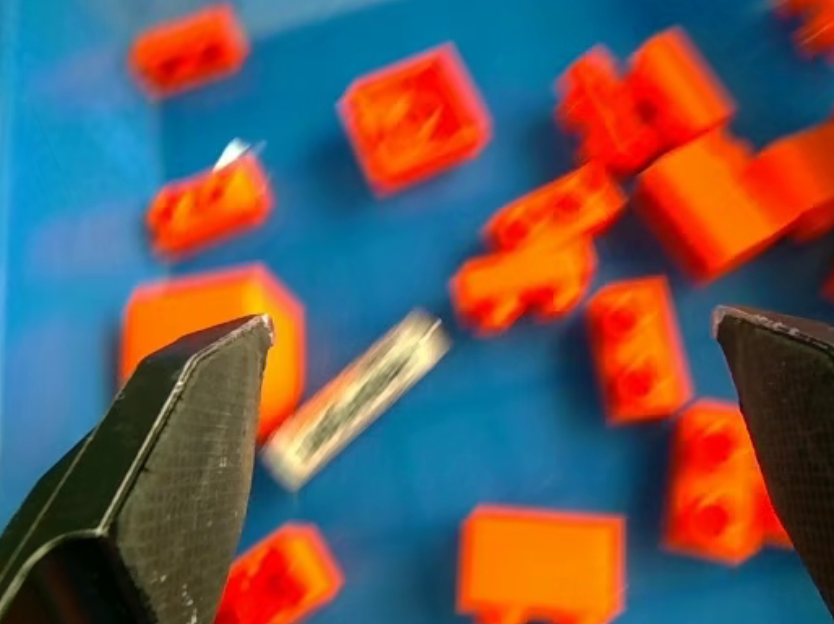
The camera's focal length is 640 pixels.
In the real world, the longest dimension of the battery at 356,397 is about 5.7 cm.
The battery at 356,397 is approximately 1.4 cm in width.
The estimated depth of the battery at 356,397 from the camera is 15.9 cm.
